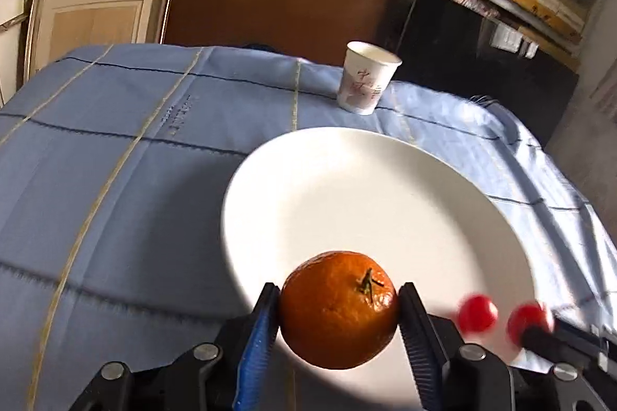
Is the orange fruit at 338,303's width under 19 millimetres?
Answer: No.
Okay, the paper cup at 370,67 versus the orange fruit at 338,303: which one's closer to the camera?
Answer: Looking at the paper cup at 370,67 and the orange fruit at 338,303, the camera sits closer to the orange fruit.
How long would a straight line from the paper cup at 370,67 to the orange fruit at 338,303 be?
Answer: A straight line from the paper cup at 370,67 to the orange fruit at 338,303 would be 34.0 centimetres long.
